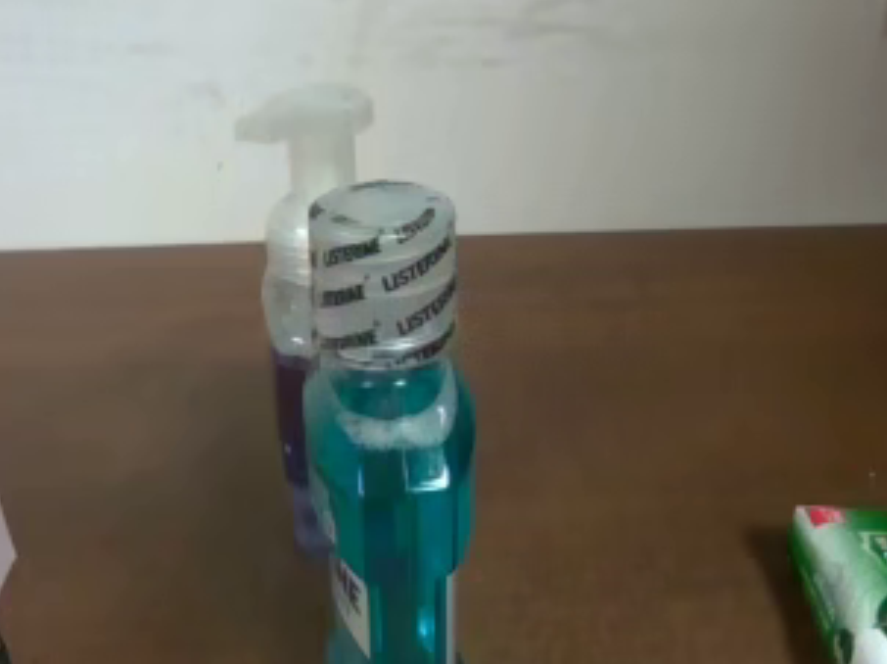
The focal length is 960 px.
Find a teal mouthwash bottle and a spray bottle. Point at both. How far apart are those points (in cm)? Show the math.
Teal mouthwash bottle: at (386, 395), depth ≈ 20.4 cm
Spray bottle: at (315, 116), depth ≈ 58.2 cm
Offset in the image plane ≈ 16.5 cm
Depth offset = 58.2 - 20.4 = 37.8 cm
Total distance = sqrt(offset in the image plane^2 + depth offset^2) = sqrt(16.5^2 + 37.8^2) = 41.2 cm
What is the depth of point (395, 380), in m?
0.204
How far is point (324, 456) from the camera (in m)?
0.210
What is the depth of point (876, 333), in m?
0.527
